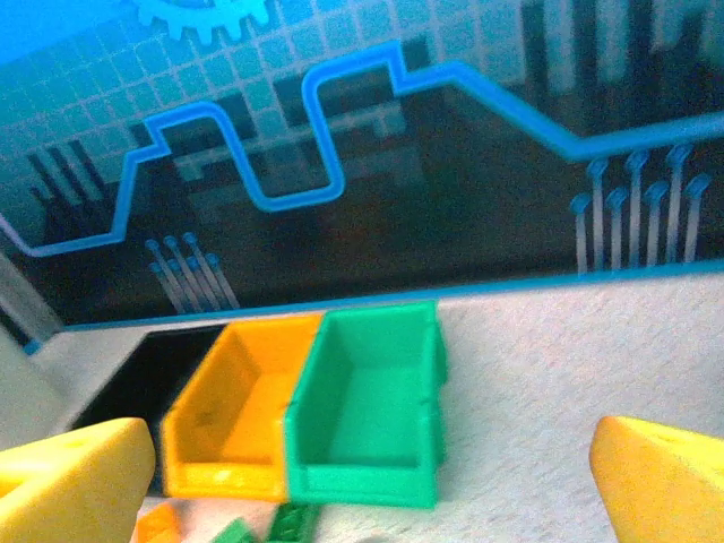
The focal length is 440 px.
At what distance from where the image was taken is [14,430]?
529 millimetres

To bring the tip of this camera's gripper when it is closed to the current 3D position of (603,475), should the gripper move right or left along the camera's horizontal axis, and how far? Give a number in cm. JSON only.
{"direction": "right", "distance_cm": 4.8}

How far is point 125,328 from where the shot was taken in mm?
741

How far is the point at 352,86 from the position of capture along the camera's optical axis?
47.4cm

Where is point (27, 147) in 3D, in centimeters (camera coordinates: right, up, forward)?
(-47.7, 18.3, 62.2)

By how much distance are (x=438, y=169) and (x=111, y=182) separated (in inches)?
18.11

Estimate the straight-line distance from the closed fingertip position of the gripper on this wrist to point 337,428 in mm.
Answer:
351

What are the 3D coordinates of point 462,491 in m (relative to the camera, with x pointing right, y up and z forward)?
(0.078, -0.172, 0.351)

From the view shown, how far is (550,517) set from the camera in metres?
0.32

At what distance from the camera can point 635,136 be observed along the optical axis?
43.8cm

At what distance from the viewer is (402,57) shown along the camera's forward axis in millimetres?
447

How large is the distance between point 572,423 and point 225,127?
48.9cm

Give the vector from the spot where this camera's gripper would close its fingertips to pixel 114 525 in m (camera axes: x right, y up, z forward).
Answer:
(-0.047, -0.011, -0.012)

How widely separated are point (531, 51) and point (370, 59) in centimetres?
15.7

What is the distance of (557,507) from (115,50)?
64.0 cm

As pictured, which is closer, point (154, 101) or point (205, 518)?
point (205, 518)

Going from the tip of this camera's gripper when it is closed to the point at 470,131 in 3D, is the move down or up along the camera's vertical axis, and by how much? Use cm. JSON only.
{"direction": "up", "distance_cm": 18.9}

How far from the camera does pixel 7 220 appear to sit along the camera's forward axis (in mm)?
717

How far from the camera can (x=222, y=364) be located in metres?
0.46

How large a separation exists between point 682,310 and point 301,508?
1.336ft

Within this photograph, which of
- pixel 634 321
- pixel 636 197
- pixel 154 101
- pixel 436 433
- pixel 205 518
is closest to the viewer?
pixel 436 433

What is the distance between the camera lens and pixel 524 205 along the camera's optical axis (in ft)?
1.66

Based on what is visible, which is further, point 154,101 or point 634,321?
point 154,101

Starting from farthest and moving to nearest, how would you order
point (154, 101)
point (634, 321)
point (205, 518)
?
1. point (154, 101)
2. point (634, 321)
3. point (205, 518)

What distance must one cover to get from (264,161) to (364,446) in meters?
0.35

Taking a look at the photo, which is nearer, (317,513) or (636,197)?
(317,513)

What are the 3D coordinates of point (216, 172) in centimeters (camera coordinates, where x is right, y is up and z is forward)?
(-19.1, 13.5, 57.5)
